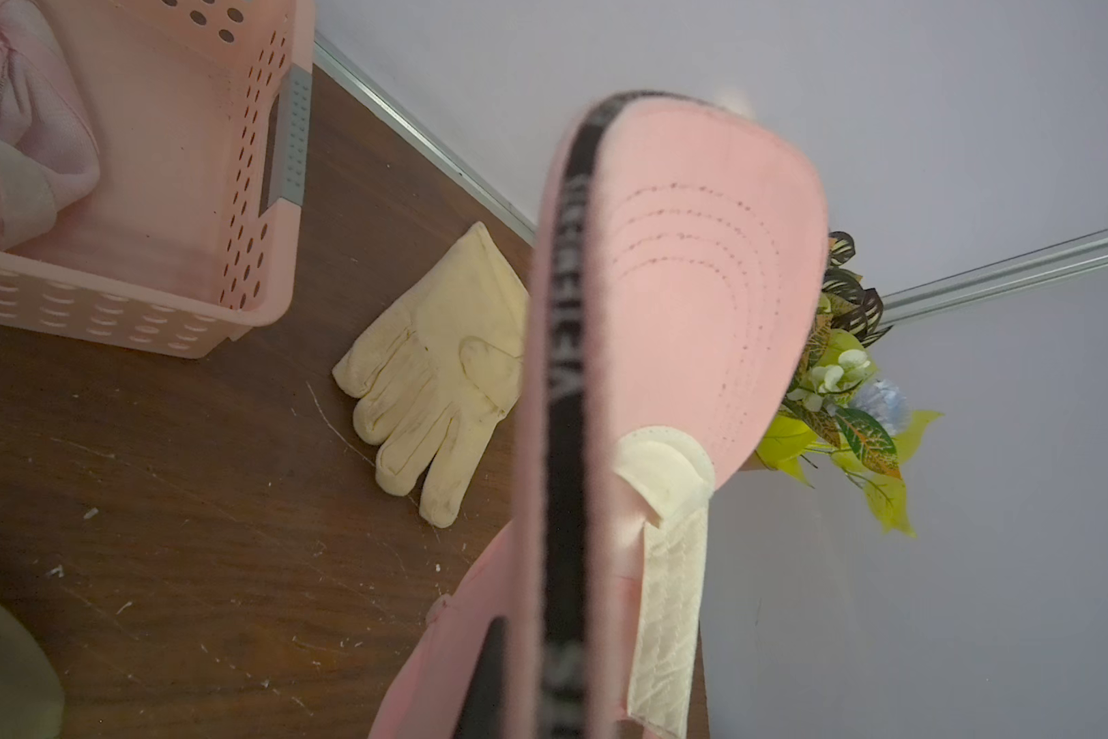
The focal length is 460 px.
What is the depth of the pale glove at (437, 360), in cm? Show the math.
Physical span ≈ 13.0 cm
Edges: (386, 309), (497, 422)
Span in the image = √((497 − 386)² + (422 − 309)²) = 158 px
Depth = focal length × physical span / span in the image = 460 × 13.0 / 158 = 37.8 cm
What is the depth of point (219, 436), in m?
0.252
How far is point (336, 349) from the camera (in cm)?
31.6
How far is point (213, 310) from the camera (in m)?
0.191
